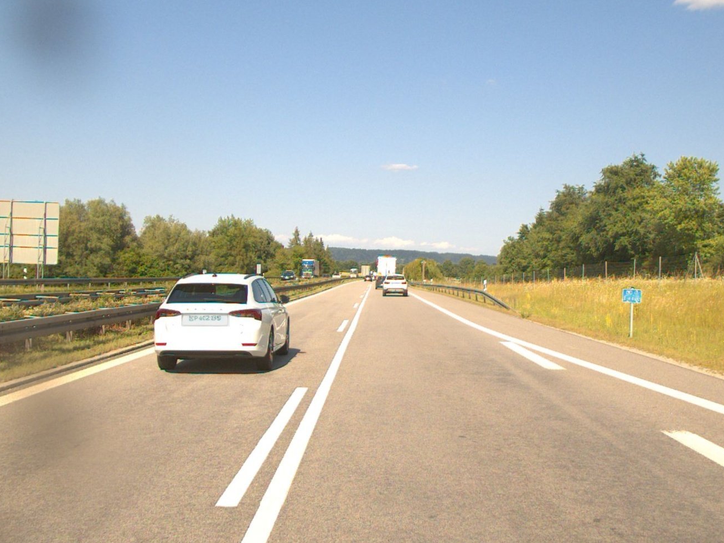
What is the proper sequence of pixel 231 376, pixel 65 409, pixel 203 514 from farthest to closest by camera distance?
pixel 231 376 > pixel 65 409 > pixel 203 514

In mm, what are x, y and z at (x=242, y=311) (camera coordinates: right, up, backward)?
(-1574, -509, -11763)

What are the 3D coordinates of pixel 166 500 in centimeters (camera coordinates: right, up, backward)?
(-132, -148, -608)

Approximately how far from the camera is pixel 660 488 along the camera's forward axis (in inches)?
254

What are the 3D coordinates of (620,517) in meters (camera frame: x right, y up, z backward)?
(1.66, -1.51, -5.73)

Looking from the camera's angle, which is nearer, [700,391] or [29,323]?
[700,391]

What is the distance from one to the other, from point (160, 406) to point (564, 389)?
17.6 ft

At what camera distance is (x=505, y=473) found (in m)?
6.92

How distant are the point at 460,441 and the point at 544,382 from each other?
494cm

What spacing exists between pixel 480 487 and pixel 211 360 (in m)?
5.46

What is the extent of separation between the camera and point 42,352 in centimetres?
1517

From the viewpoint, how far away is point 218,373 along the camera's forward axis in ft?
36.5

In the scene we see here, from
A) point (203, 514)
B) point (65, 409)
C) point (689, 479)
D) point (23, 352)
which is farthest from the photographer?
point (23, 352)

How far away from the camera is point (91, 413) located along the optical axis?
32.1 feet

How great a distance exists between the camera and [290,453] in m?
7.66

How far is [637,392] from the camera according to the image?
11.8 m

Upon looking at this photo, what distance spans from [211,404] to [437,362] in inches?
233

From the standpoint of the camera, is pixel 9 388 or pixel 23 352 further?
pixel 23 352

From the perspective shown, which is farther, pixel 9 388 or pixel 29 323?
pixel 29 323

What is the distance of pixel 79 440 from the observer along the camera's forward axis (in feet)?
26.8

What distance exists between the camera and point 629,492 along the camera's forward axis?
6.37 metres

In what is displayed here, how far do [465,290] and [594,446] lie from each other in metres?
50.0

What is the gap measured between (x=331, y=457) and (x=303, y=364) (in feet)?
24.9
